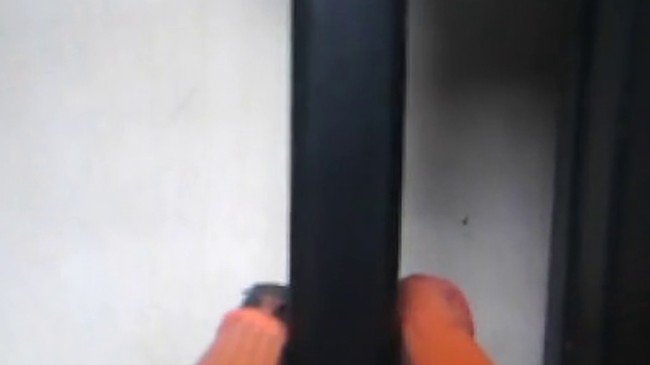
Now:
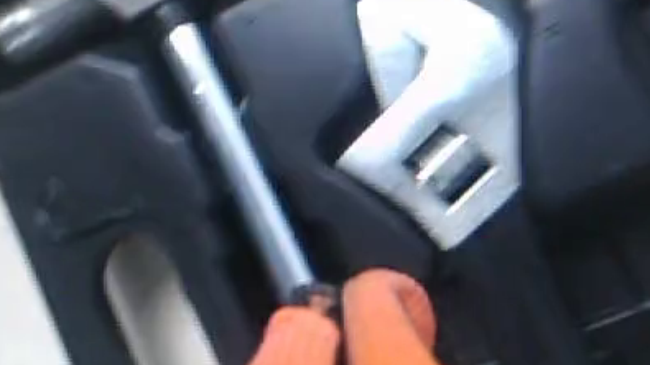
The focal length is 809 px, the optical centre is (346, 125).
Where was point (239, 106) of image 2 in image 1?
out of view
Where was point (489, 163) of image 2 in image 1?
out of view
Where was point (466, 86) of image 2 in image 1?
out of view
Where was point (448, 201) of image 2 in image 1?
out of view
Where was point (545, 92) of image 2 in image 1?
out of view
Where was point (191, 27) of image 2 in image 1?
out of view
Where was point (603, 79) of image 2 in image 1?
out of view
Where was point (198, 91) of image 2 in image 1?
out of view
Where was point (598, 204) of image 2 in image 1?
out of view
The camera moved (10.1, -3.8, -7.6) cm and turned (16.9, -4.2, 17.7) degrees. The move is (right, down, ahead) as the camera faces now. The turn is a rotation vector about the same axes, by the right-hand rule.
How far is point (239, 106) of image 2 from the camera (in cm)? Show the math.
Same point in image 1: out of view, so can't triangulate
Estimated depth ≈ 19.8 cm
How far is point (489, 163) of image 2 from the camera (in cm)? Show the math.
Same point in image 1: out of view, so can't triangulate
Estimated depth ≈ 18.5 cm
